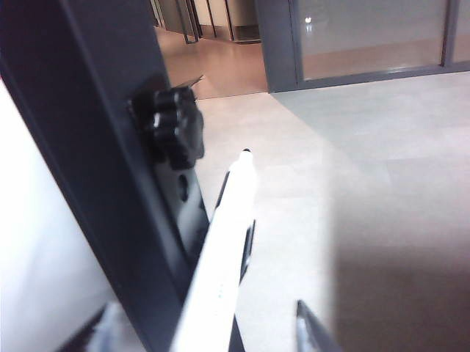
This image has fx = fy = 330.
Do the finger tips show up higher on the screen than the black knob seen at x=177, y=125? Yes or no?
no
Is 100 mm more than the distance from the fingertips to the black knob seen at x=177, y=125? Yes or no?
yes
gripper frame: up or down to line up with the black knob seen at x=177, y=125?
up
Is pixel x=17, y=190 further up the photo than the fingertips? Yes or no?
yes
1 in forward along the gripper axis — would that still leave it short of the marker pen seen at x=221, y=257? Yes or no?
no
